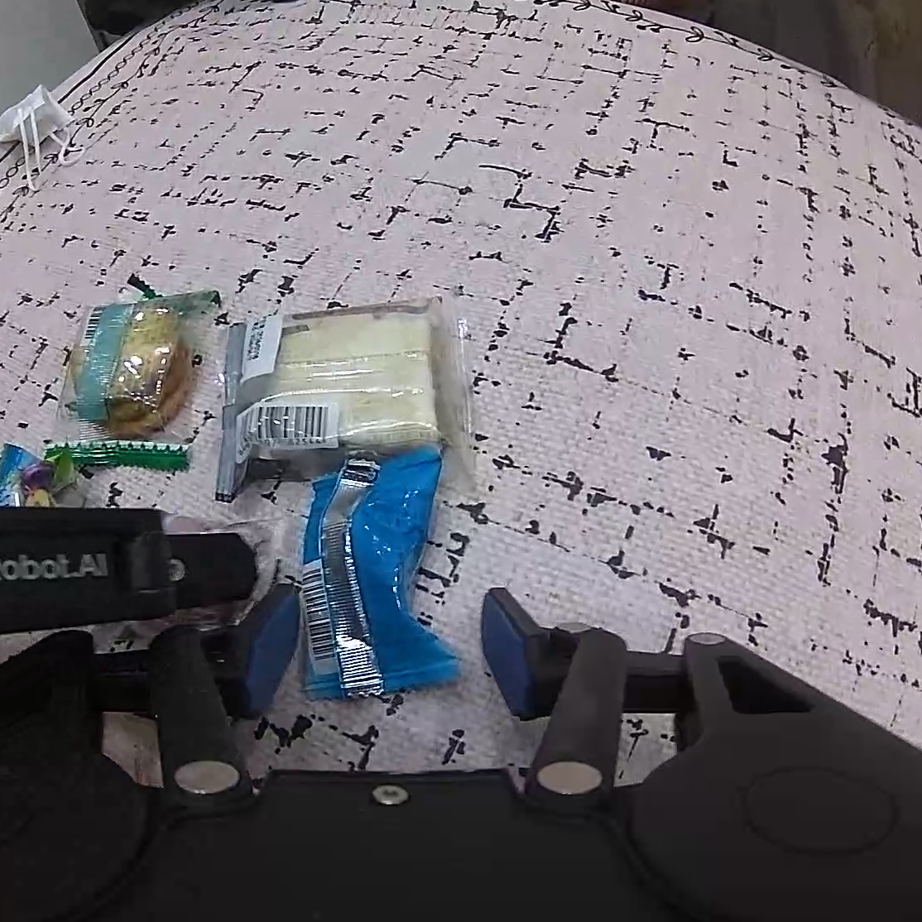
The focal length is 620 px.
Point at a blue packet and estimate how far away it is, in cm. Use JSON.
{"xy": [370, 516], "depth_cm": 16.1}
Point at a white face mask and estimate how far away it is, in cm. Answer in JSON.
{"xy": [34, 120], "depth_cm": 33.1}
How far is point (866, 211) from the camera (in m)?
0.214
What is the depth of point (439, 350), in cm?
19.3
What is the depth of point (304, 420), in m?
0.180
